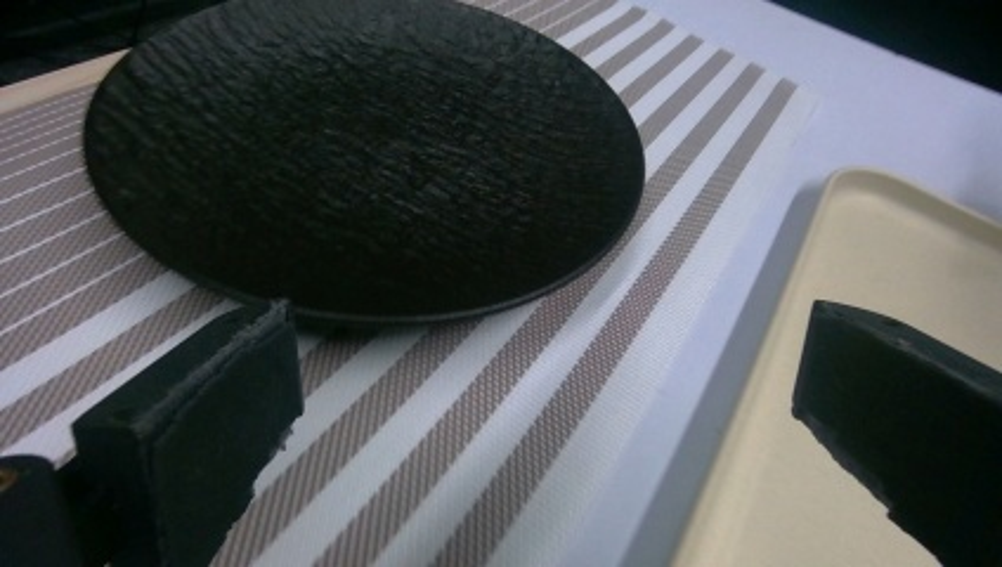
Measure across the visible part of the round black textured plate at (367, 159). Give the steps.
True size ≈ 19.4 cm
Edge pixels: (88, 163), (641, 163)
Apparent size = 641 - 88 = 553 px
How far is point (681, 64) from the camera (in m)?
0.322
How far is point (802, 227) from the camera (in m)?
0.239
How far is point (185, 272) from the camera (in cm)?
14.1
